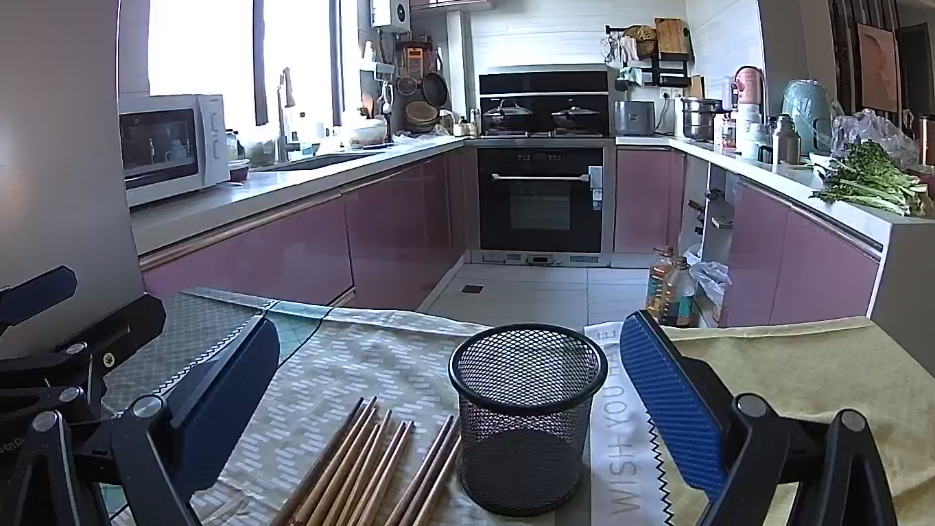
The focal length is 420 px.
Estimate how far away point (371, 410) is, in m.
0.329
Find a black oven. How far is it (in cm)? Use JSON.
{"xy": [541, 201], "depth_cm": 252.0}
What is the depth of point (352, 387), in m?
0.364
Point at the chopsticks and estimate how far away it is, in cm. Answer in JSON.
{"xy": [349, 503], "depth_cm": 22.3}
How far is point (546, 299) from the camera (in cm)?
214.2
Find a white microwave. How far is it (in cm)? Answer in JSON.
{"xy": [171, 147], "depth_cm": 87.8}
